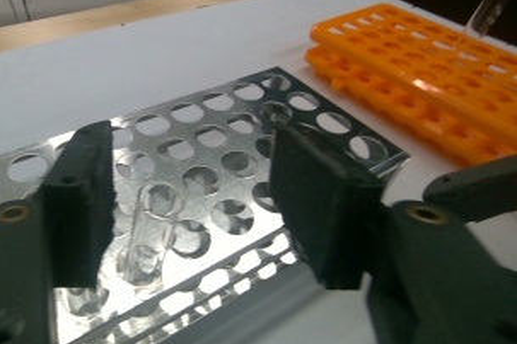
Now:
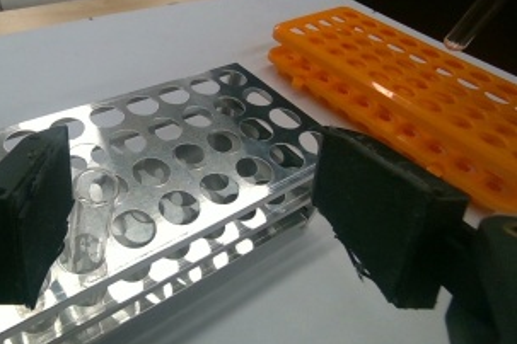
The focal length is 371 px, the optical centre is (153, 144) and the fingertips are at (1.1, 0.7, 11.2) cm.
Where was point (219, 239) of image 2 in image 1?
[268, 249]
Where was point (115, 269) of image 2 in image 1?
[171, 282]
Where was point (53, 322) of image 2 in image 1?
[109, 335]
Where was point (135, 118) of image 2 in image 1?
[181, 125]
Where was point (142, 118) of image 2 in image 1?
[188, 125]
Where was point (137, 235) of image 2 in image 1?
[186, 245]
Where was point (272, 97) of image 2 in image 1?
[318, 101]
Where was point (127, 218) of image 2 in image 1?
[177, 228]
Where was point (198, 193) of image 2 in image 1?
[251, 201]
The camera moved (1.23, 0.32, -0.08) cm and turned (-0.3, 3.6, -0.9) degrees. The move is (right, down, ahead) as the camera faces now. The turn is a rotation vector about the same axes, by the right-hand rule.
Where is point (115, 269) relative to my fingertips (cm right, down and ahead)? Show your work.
Same point in image 1: (171, 282)
Lens distortion: small
Without the rotation = (171, 282) rotated by (0.3, -3.6, 0.9) degrees = (146, 280)
Parallax in x = 146 − 115 = 31 px
Pixels from centre = 146 − 153 = -7 px
Depth = (focal length × move right − pixels from centre × move ahead) ÷ parallax = (371 × 1.23 − (-7) × (-0.08)) ÷ 31 = (456.33 − 0.56) ÷ 31 = 455.77 ÷ 31 = 14.7 cm
Right of the camera = (x − centre x) × depth ÷ focal length = (115 − 153) × 14.7 ÷ 371 = -1.5 cm
Down from the camera = (y − centre y) × depth ÷ focal length = (269 − 144) × 14.7 ÷ 371 = 5.0 cm
Offset = (right, down, depth) − fingertips = (-1.5, 5.0, 14.7) − (1.1, 0.7, 11.2) = (-2.6, 4.3, 3.5) cm
Between the fingers? no
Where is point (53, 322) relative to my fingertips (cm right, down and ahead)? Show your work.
Same point in image 1: (109, 335)
Lens distortion: small
Without the rotation = (109, 335) rotated by (0.3, -3.6, 0.9) degrees = (82, 333)
Parallax in x = 82 − 53 = 29 px
Pixels from centre = 82 − 153 = -71 px
Depth = (focal length × move right − pixels from centre × move ahead) ÷ parallax = (371 × 1.23 − (-71) × (-0.08)) ÷ 29 = (456.33 − 5.68) ÷ 29 = 450.65 ÷ 29 = 15.5 cm
Right of the camera ≈ -4.2 cm
Down from the camera ≈ 7.6 cm
Offset = (right, down, depth) − fingertips = (-4.2, 7.6, 15.5) − (1.1, 0.7, 11.2) = (-5.3, 6.9, 4.3) cm
Between the fingers? no
